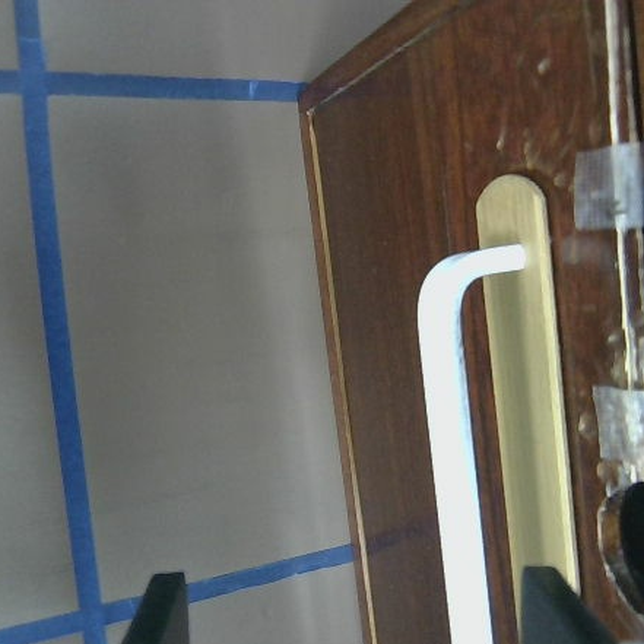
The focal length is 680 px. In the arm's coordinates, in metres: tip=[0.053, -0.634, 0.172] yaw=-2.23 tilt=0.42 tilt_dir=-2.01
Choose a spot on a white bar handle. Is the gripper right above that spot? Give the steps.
White bar handle: pixel (446, 285)
Going straight down, the gripper lands at: (178, 467)
Error right in the image ~ 0.042 m
Error up in the image ~ 0.075 m
Image right, in the arm's axes = (cos(yaw), sin(yaw)) = (cos(-2.23), sin(-2.23)) = (-0.612, -0.790)
Image up, in the arm's axes = (-sin(yaw), cos(yaw)) = (0.790, -0.612)
Move = error right * image right + error up * image up = 0.042 * (-0.612, -0.790) + 0.075 * (0.790, -0.612) = (0.034, -0.079) m
Goal = tip + move = (0.053, -0.634) + (0.034, -0.079) = (0.087, -0.713) m
Length of the move = sqrt(0.034**2 + (-0.079)**2) = 0.086 m
Lined up (within 0.02 m)? 0.086 >= 0.02, so no
